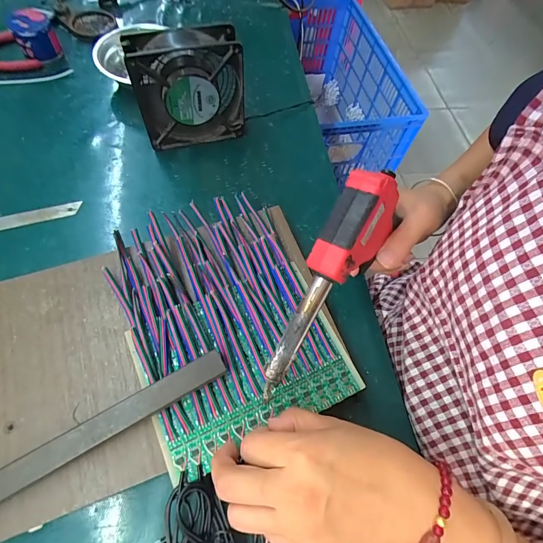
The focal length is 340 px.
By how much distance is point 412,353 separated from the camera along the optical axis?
31.4cm

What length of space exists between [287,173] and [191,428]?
30.8 cm

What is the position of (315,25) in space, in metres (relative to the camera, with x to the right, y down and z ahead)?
(0.164, -0.911, 1.274)

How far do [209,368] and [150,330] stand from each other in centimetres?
6.8

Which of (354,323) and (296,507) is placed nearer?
(296,507)

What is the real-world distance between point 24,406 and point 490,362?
0.338 meters

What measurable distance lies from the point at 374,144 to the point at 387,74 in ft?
0.912

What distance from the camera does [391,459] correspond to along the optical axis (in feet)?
0.703

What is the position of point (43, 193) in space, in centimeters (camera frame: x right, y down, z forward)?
(-26.1, -8.9, 39.3)

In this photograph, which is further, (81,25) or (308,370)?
(81,25)

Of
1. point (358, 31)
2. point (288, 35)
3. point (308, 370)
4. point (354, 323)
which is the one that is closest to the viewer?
point (308, 370)

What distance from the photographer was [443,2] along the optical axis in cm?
198.8

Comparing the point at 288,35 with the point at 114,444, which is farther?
the point at 288,35

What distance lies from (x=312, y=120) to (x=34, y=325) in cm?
41.0

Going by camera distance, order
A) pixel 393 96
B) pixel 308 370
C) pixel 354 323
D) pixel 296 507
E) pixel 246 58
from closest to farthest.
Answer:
pixel 296 507 → pixel 308 370 → pixel 354 323 → pixel 246 58 → pixel 393 96

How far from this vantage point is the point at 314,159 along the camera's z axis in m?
0.450

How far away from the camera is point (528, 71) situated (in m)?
2.162

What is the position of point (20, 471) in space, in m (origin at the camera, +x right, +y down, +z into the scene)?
(-0.173, 0.138, 0.236)

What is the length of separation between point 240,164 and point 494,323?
0.332m

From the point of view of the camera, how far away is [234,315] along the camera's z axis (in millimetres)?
308

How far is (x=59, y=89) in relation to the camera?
476 mm

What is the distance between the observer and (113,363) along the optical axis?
0.943 ft

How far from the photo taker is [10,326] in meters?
0.296
